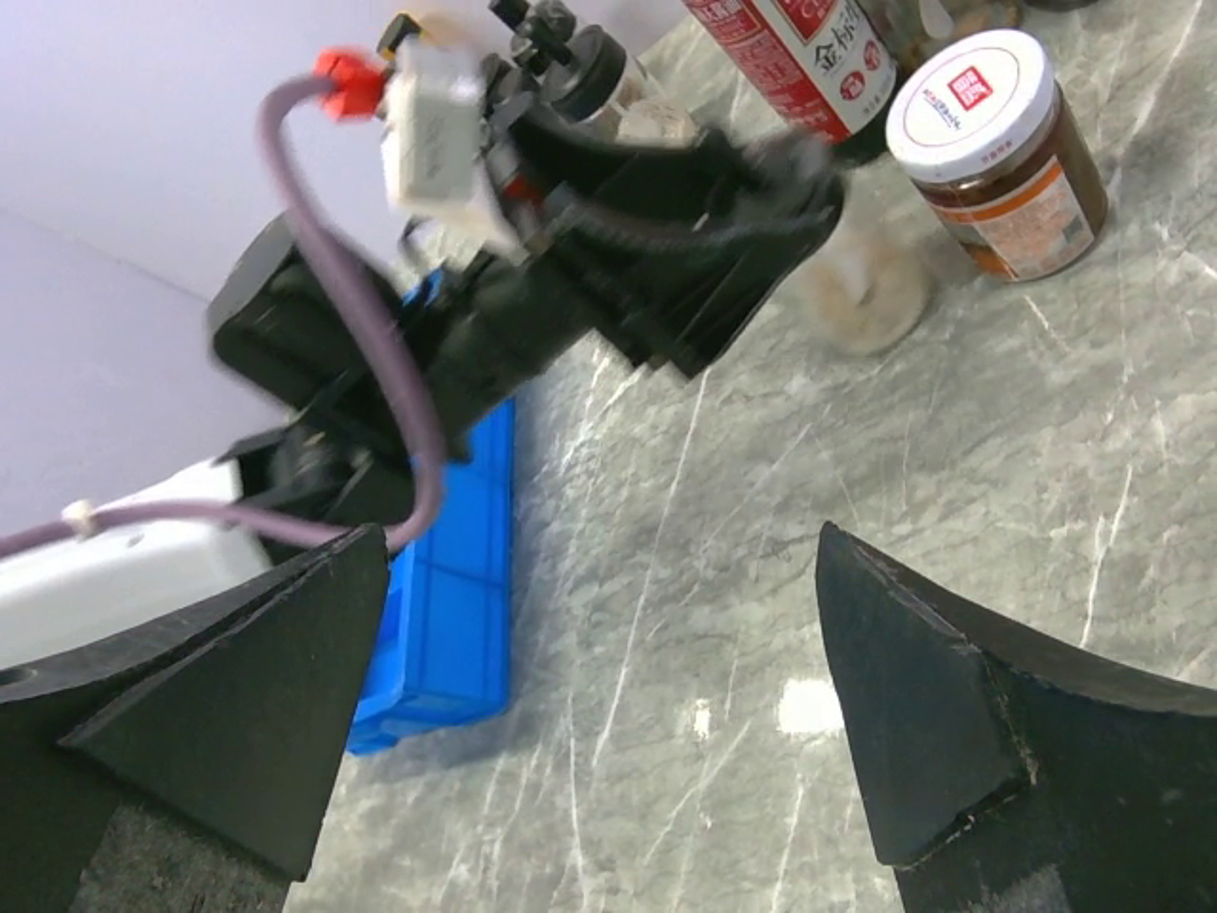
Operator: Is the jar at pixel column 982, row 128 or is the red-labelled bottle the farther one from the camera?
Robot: the red-labelled bottle
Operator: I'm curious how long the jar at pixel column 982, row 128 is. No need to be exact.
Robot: 11 centimetres
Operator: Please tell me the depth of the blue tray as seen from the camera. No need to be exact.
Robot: 46 centimetres
